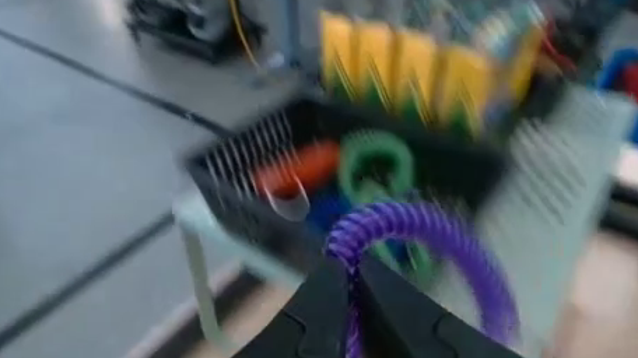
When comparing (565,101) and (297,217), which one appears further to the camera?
(565,101)

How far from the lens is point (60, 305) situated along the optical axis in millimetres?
1432

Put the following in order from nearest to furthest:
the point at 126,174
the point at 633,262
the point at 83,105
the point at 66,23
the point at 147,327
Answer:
the point at 633,262, the point at 147,327, the point at 126,174, the point at 83,105, the point at 66,23

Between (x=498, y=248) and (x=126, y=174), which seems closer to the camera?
(x=498, y=248)

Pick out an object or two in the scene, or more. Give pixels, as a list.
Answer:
- purple ring (427,248)

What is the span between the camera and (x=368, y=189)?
0.276 meters

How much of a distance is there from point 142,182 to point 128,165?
0.156 m

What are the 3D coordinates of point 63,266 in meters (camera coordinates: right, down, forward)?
(-0.904, 0.310, 1.561)

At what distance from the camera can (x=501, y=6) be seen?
0.881 feet

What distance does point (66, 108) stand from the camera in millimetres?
2446

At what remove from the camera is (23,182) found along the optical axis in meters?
1.943

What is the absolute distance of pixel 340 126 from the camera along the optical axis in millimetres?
304

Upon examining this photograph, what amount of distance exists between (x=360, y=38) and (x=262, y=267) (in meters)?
0.156

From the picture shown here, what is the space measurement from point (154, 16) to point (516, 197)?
10.133 feet

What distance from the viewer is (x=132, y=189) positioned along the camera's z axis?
1.886 m

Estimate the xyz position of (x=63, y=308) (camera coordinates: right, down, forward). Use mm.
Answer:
(-828, 419, 1423)

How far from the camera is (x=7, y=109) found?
2.453m

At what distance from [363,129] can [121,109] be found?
240.6 cm
